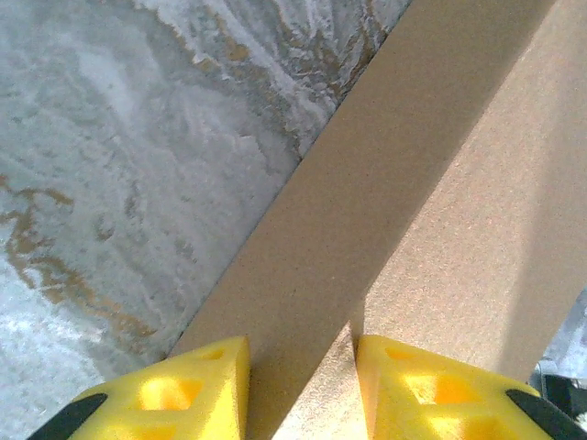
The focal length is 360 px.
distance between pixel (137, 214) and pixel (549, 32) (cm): 12.7
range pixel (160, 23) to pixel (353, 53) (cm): 6.6
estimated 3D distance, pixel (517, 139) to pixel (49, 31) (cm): 12.6
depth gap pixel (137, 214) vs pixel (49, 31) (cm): 2.3
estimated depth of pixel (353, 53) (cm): 12.6
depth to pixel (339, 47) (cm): 12.2
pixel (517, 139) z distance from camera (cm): 10.7
